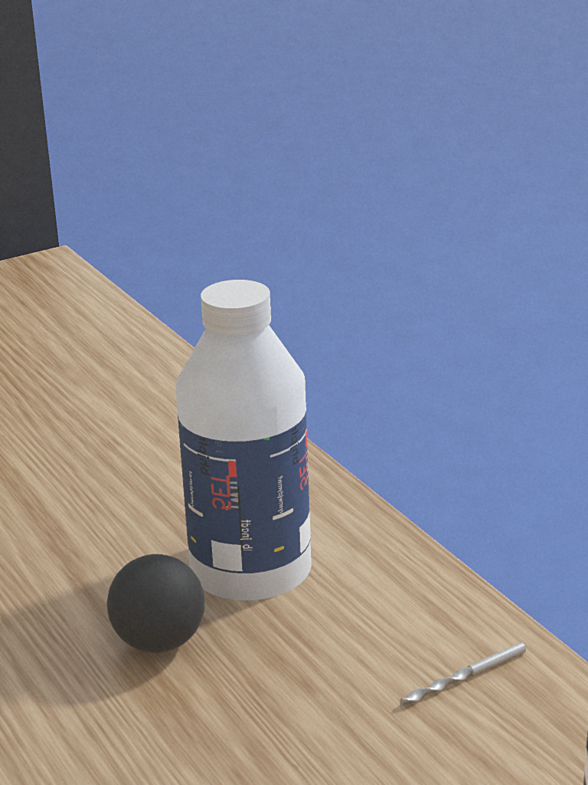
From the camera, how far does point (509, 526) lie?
2.073 m

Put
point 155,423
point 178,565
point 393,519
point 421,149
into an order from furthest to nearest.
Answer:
point 421,149 > point 155,423 > point 393,519 > point 178,565

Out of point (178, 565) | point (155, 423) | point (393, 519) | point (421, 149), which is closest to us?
point (178, 565)

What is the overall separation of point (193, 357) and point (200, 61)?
353.3 centimetres

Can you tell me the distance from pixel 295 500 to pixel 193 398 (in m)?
0.069

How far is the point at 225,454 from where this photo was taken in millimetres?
678

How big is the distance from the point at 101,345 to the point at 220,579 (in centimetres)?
28.3

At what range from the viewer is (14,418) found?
0.877 m

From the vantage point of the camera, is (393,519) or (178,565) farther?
(393,519)

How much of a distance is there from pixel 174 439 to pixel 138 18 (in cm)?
386.9

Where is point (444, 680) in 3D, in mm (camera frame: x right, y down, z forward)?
(63, 121, 652)

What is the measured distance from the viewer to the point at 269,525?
697 millimetres

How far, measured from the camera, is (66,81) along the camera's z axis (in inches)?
156.79

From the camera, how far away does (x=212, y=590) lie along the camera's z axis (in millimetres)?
718

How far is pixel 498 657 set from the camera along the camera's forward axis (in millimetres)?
664

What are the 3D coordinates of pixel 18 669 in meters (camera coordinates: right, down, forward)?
(-0.120, 0.120, 0.674)

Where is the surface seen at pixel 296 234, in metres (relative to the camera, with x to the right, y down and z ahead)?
(0.005, -0.305, 3.009)

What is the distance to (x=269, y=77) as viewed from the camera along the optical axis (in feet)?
12.964

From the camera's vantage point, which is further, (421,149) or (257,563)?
(421,149)

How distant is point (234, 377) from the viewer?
66.9 cm

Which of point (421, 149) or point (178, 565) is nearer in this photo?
point (178, 565)

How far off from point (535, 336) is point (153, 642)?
198.0 centimetres

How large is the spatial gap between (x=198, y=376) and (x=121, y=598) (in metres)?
0.101
